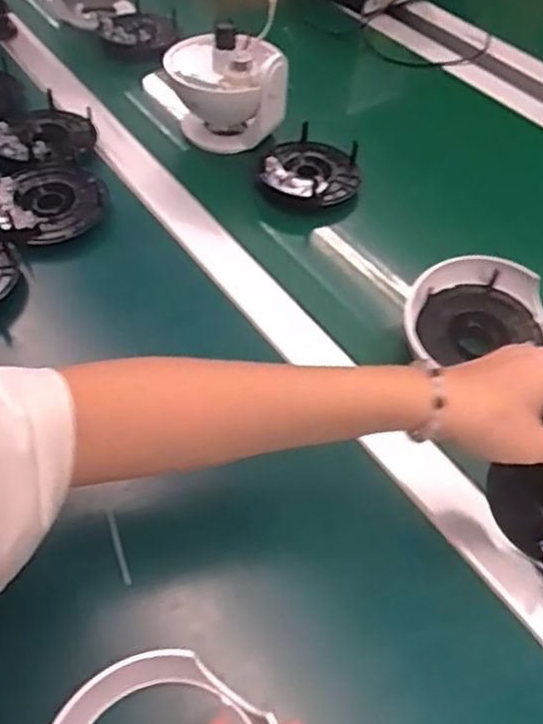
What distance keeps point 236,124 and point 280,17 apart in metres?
0.375

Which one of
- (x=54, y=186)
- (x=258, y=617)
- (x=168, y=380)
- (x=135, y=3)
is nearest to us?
(x=168, y=380)

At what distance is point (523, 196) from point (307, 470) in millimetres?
538

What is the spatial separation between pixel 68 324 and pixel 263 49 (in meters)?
0.366

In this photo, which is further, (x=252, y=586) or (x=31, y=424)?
(x=252, y=586)

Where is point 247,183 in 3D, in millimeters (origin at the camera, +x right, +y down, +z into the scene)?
(-26, -189, 677)

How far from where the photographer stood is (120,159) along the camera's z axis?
0.661m

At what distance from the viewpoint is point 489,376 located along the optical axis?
1.126ft

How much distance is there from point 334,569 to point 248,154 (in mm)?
434

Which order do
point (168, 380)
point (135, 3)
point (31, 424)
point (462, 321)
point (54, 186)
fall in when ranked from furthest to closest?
1. point (135, 3)
2. point (54, 186)
3. point (462, 321)
4. point (168, 380)
5. point (31, 424)

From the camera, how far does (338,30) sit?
0.864m

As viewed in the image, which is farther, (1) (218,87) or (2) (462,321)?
(1) (218,87)

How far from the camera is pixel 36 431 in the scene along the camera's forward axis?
0.302 m

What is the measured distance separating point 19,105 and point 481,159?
0.535 m

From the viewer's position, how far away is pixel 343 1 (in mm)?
867

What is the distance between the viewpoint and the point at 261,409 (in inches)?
13.53

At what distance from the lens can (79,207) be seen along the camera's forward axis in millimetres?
565

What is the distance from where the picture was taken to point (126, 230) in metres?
0.569

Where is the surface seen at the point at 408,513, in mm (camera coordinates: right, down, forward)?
(85, 94, 413)

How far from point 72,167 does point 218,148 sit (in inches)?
6.20

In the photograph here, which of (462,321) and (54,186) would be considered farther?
(54,186)

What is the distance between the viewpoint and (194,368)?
338 mm

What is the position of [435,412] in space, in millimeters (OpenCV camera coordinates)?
(82, 25, 330)
